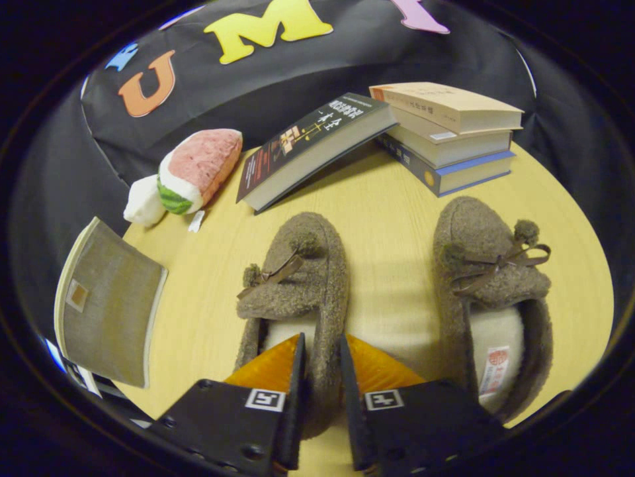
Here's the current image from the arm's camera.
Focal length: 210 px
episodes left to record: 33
Compute the depth of the dark-covered book at (311, 149) in camera coordinates. Roughly is fine.

~0.27 m.

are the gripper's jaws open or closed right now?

the gripper is open, with a gap between its jaws.

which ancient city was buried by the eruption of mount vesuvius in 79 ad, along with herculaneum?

pompeii was buried by that eruption.

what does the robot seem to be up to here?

probably picking up or arranging footwear

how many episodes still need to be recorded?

there are 33 episodes left to record.

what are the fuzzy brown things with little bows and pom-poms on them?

they're a pair of slippers.

